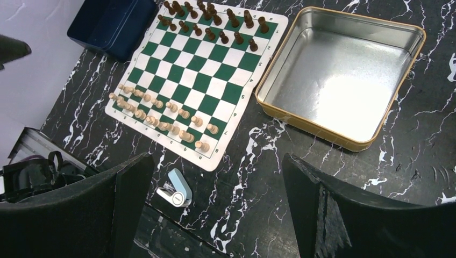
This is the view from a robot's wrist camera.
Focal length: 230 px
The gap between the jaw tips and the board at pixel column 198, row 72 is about 14.6 in.
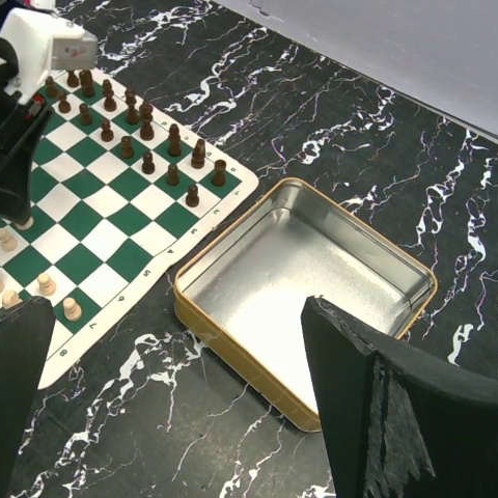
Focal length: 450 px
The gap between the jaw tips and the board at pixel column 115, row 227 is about 13.9 in.
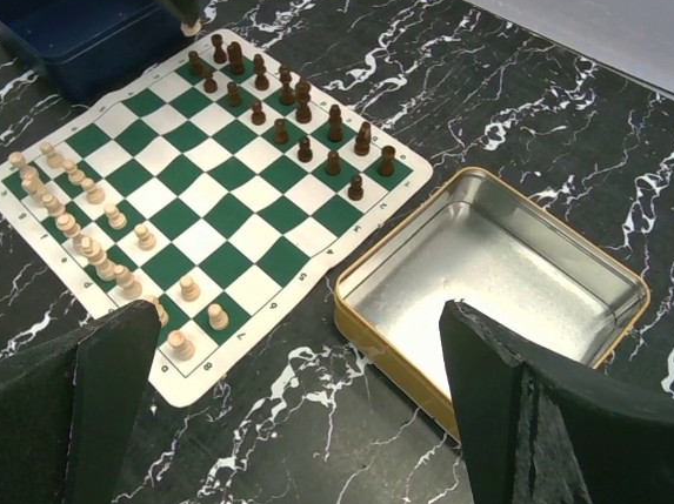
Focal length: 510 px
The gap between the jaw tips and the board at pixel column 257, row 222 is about 13.5 in.
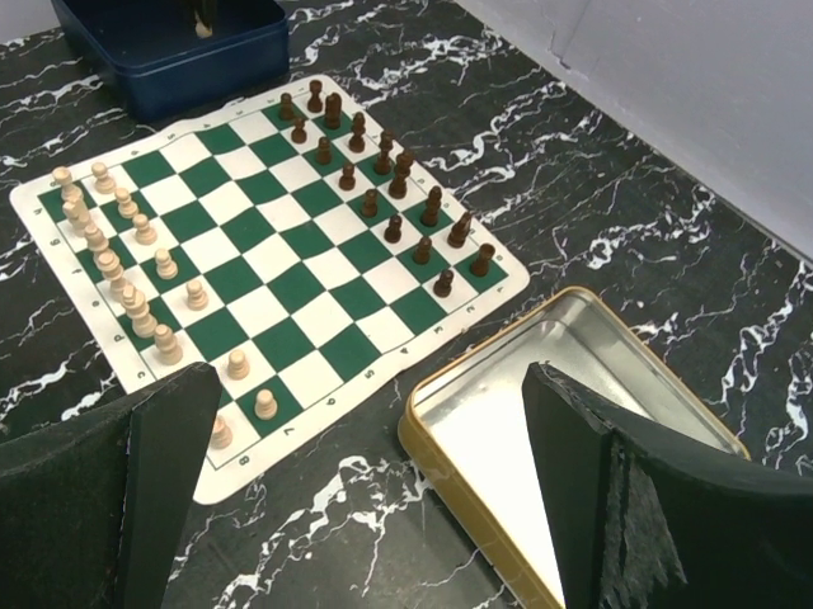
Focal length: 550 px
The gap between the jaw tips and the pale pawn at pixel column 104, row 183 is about 17.0 in.
